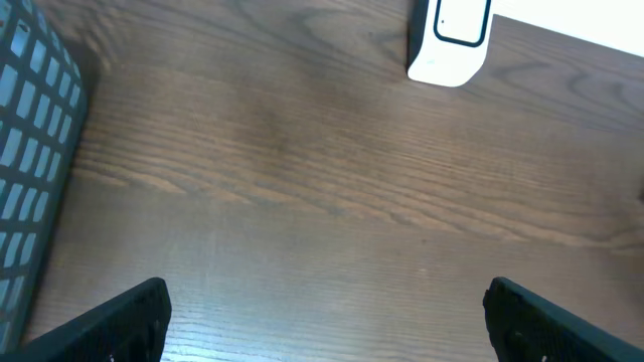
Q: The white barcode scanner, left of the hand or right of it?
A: right
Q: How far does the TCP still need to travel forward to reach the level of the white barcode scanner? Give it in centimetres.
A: 37.4 centimeters
